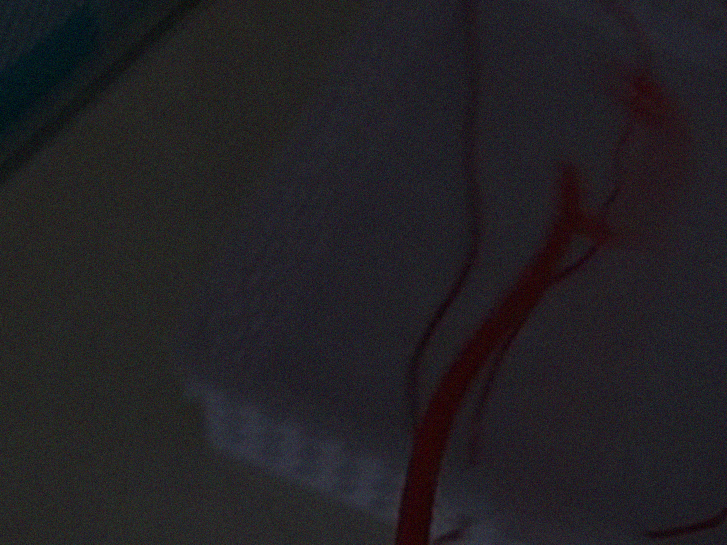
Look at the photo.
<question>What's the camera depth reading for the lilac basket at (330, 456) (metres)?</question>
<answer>0.353 meters</answer>
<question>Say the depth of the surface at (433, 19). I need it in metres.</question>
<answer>0.520 meters</answer>
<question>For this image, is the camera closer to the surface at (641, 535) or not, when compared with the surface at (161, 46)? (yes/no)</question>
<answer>yes</answer>
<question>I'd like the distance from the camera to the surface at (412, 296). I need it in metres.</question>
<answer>0.445 meters</answer>
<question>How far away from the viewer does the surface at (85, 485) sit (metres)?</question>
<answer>0.387 meters</answer>
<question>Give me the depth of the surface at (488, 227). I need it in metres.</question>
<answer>0.470 meters</answer>
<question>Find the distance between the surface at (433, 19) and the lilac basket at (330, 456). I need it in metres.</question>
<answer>0.255 meters</answer>
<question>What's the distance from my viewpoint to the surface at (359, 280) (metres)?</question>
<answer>0.447 meters</answer>
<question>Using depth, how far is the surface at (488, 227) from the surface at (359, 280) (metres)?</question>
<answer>0.067 meters</answer>
